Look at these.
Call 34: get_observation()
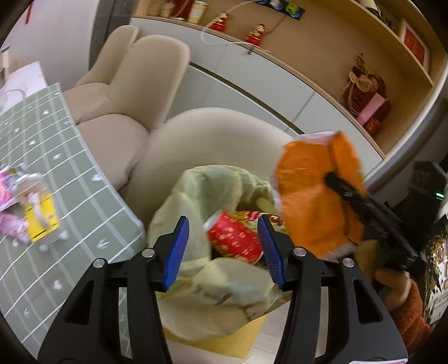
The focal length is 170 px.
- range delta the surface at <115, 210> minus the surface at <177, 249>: 11.9cm
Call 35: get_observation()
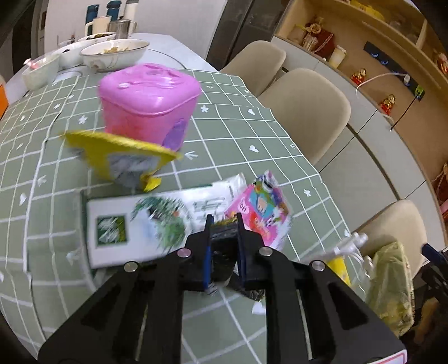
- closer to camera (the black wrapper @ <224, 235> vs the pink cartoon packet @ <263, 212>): The black wrapper
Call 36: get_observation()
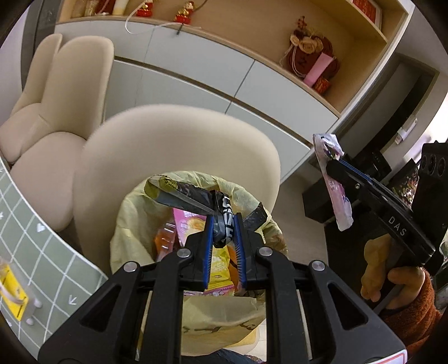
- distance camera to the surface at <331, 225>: 154.2cm
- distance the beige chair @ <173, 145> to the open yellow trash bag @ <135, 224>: 11.5cm
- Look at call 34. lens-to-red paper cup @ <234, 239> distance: 20.9cm
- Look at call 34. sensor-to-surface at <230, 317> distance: 15.2cm
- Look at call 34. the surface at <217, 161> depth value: 27.3cm
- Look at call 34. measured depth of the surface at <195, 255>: 15.1cm
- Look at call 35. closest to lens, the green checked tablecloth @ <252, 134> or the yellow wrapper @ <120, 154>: The yellow wrapper
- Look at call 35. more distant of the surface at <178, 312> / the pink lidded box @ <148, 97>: The pink lidded box @ <148, 97>
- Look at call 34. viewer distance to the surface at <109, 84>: 67.4cm
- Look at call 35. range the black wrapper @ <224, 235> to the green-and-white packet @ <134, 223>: 6.7cm
